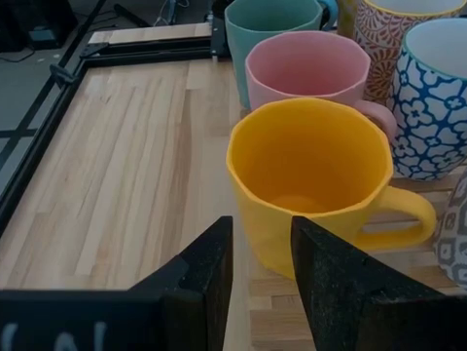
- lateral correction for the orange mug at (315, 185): Right.
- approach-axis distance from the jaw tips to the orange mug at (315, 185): 12.4 centimetres.
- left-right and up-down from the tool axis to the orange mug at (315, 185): 4.7 centimetres to the right; 3.0 centimetres down.
